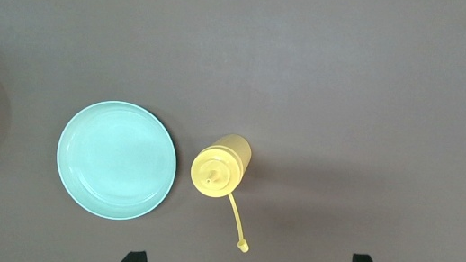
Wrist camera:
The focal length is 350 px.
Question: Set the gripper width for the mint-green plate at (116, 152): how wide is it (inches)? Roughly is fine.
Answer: My estimate is 8 inches.

